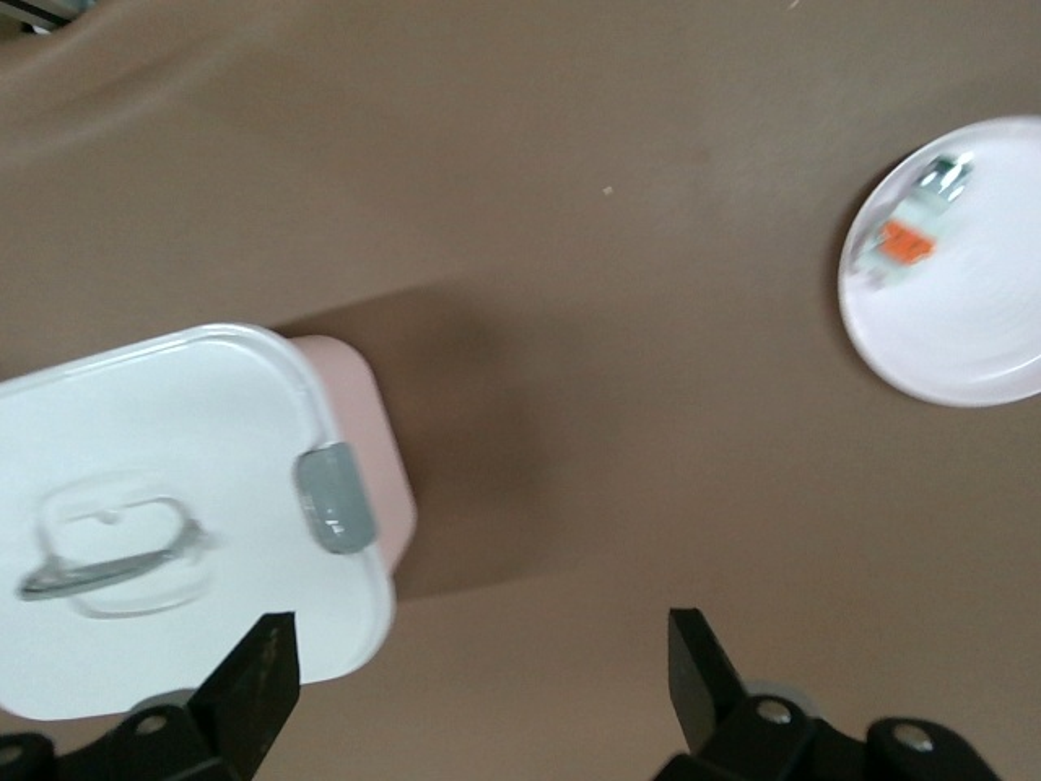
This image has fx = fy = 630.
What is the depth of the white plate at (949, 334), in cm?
42.4
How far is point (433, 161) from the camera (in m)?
0.476
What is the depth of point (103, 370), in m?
0.382
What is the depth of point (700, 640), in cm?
13.0
